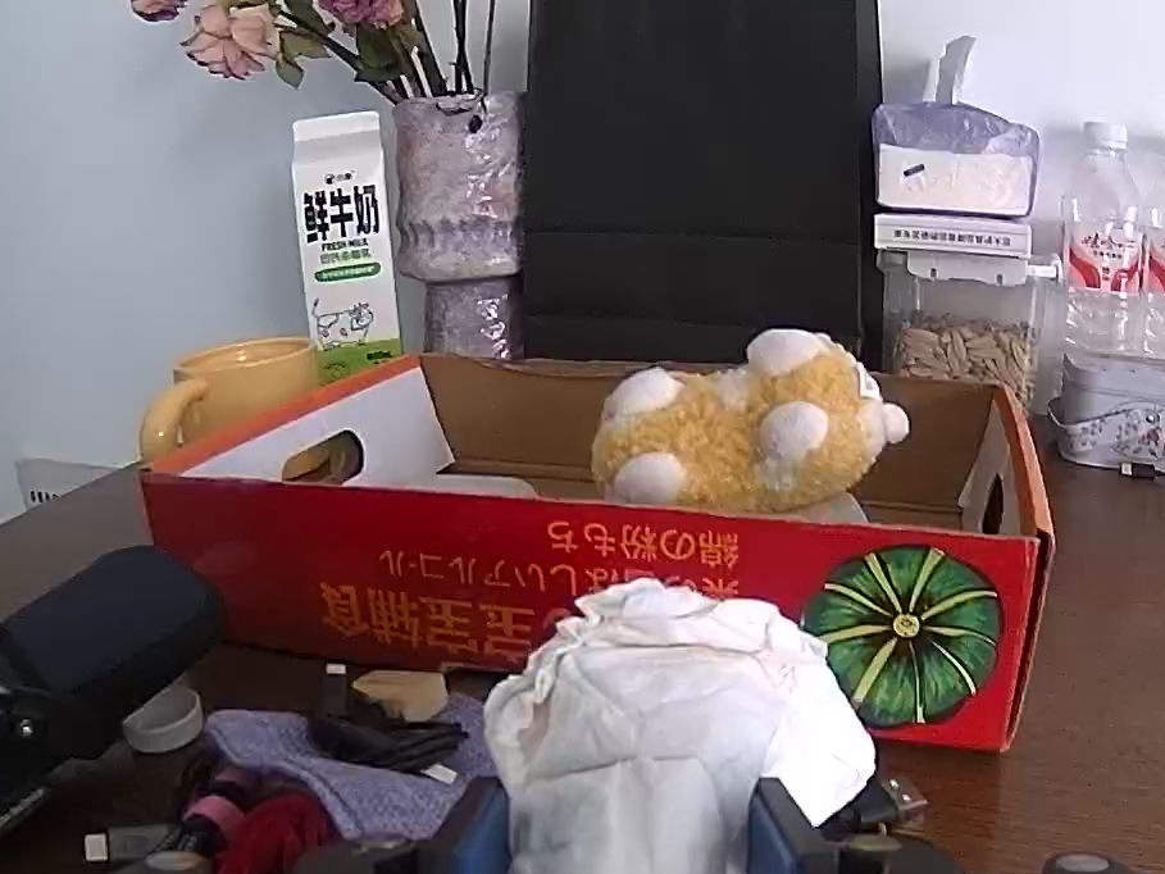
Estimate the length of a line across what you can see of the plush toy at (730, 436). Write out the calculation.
Actual size ≈ 10.0 cm
Edge pixels: (596, 479), (879, 389)
Apparent size = √((879 - 596)² + (479 - 389)²) = 297 px
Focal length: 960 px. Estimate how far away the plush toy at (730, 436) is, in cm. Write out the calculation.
Depth = focal length · actual size / apparent size = 960 · 10.0 / 297 = 32.3 cm
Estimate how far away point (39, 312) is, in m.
1.112
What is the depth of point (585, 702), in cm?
14.0
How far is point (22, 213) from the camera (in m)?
1.060
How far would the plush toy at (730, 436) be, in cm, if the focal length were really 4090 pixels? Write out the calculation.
Depth = focal length · actual size / apparent size = 4090 · 10.0 / 297 = 137.7 cm
